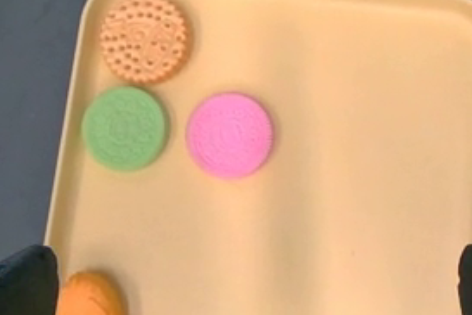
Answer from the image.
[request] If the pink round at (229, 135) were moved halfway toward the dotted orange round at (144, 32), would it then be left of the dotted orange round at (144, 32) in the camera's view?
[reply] no
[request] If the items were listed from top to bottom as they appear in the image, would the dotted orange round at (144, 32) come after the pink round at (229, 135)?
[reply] no
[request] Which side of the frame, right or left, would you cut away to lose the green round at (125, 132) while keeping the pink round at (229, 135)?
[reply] left
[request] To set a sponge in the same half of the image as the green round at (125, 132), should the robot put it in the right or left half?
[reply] left
